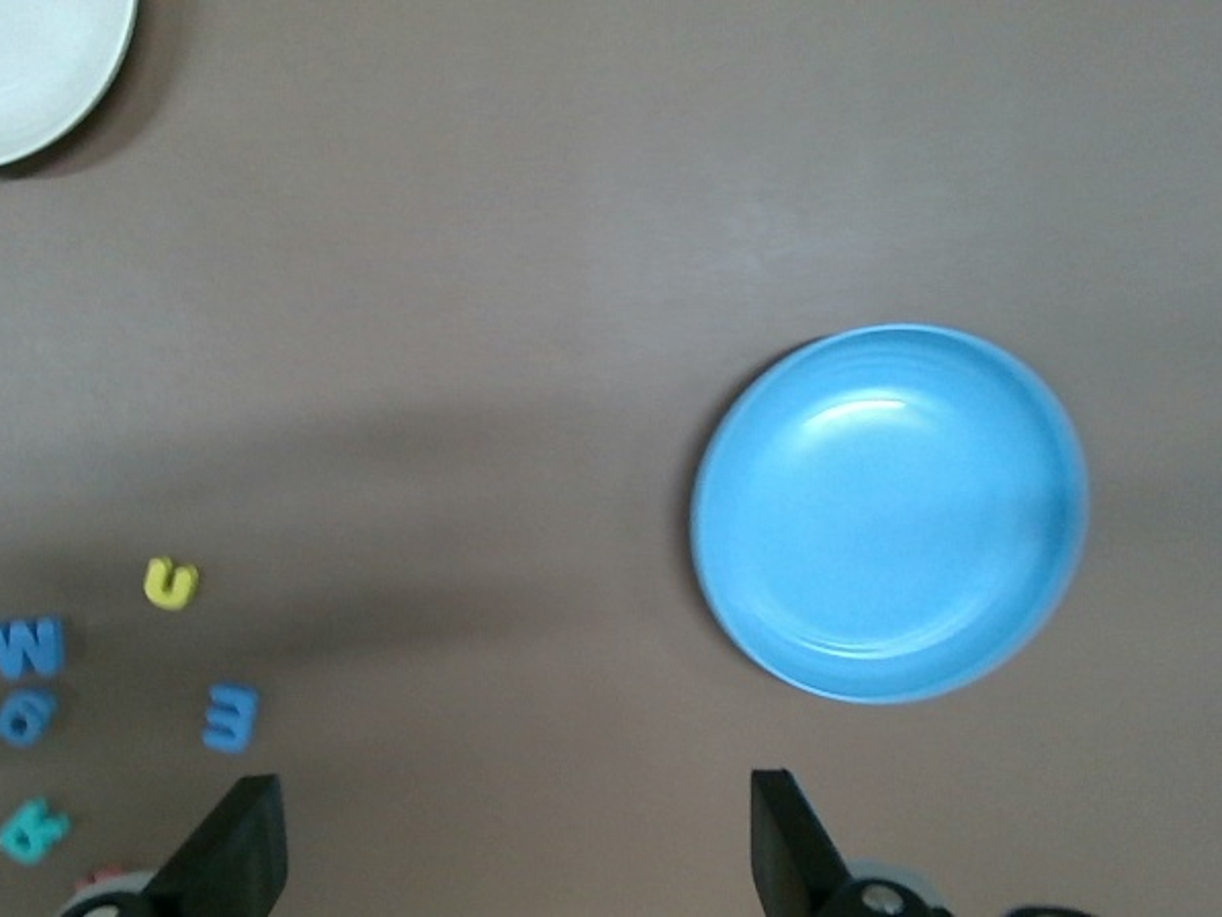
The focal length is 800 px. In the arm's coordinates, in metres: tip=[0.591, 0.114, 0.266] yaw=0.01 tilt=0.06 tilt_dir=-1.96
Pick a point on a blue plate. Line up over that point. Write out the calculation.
Blue plate: at (891, 500)
Going straight down, the gripper lands at: (558, 519)
Gap right in the picture ≈ 0.178 m
Gap up in the picture ≈ 0.008 m
Picture right, in the arm's axes = (cos(yaw), sin(yaw)) = (cos(0.01), sin(0.01)) = (1.000, 0.010)
Picture up, in the arm's axes = (-sin(yaw), cos(yaw)) = (-0.010, 1.000)
Move = gap right * picture right + gap up * picture up = 0.178 * (1.000, 0.010) + 0.008 * (-0.010, 1.000) = (0.178, 0.010) m
Target = tip + move = (0.591, 0.114) + (0.178, 0.010) = (0.769, 0.124) m
Length of the move = sqrt(0.178^2 + 0.010^2) = 0.178 m
Already lined up (within 0.02 m)? 0.178 >= 0.02, so no
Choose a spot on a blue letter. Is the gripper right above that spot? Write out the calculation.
Blue letter: at (19, 643)
Going straight down, the gripper lands at: (558, 519)
Gap right in the picture ≈ -0.298 m
Gap up in the picture ≈ -0.064 m
Picture right, in the arm's axes = (cos(yaw), sin(yaw)) = (cos(0.01), sin(0.01)) = (1.000, 0.010)
Picture up, in the arm's axes = (-sin(yaw), cos(yaw)) = (-0.010, 1.000)
Move = gap right * picture right + gap up * picture up = -0.298 * (1.000, 0.010) + (-0.064) * (-0.010, 1.000) = (-0.297, -0.067) m
Target = tip + move = (0.591, 0.114) + (-0.297, -0.067) = (0.294, 0.047) m
Length of the move = sqrt((-0.297)^2 + (-0.067)^2) = 0.304 m
Lined up (within 0.02 m)? 0.304 >= 0.02, so no
